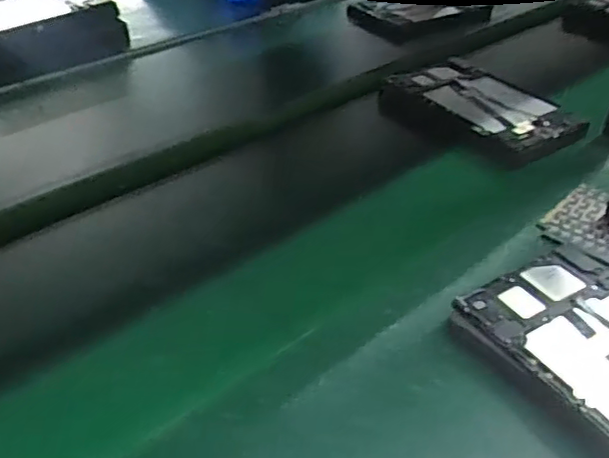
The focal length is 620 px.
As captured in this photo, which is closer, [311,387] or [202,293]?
[311,387]

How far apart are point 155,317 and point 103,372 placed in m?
0.069

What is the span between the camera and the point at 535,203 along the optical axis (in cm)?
63.9

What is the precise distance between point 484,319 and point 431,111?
0.379m

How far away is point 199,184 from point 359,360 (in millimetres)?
304

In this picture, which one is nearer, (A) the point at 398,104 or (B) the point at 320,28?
(A) the point at 398,104

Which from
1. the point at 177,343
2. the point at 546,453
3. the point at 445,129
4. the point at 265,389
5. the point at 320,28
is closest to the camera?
the point at 546,453

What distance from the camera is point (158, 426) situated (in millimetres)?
438

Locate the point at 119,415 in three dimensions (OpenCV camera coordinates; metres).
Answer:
(-0.134, 0.134, 0.445)

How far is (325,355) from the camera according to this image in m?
0.488

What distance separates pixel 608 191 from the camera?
2.133ft

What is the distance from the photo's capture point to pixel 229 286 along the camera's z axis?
568mm

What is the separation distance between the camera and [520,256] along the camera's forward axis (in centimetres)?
58.5

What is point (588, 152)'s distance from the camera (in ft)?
2.350

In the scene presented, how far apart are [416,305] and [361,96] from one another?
41.5 centimetres

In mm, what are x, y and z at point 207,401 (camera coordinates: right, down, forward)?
(-72, 127, 454)

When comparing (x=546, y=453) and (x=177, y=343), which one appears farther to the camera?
(x=177, y=343)

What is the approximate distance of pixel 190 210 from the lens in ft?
2.163

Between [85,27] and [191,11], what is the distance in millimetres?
553

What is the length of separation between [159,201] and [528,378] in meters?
0.412

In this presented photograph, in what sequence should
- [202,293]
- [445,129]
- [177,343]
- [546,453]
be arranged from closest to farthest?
[546,453]
[177,343]
[202,293]
[445,129]

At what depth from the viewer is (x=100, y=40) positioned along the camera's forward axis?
96.1 cm

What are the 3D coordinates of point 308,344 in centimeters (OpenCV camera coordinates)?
(0.4, 9.3, 49.9)
